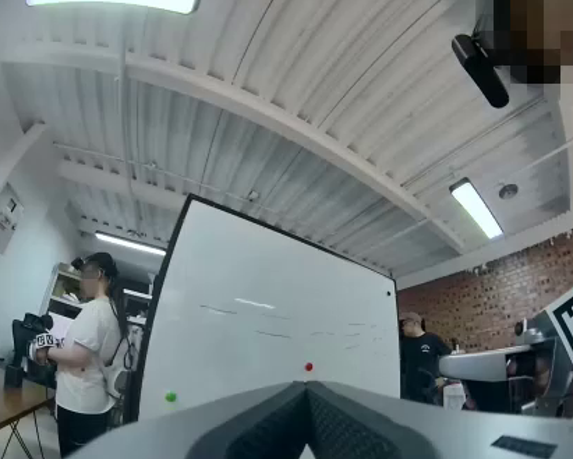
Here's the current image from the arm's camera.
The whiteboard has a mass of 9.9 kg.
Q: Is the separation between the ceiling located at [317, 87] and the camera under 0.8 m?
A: no
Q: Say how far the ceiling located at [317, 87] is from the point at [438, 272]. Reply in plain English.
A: ~3.60 m
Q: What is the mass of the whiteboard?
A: 9.9 kg
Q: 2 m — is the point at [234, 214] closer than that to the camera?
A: yes
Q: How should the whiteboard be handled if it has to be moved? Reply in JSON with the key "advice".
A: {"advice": "Hold it by its frame, keep it steady so it doesn't tip, and avoid touching the writing surface."}
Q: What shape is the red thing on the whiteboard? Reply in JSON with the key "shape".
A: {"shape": "round"}
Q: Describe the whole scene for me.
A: This is a wide-angle view of an indoor workspace with a white ribbed ceiling and bright strip lights. A large whiteboard stands in the middle, with one person to its left and another to its right. A brick wall is visible on the right side.
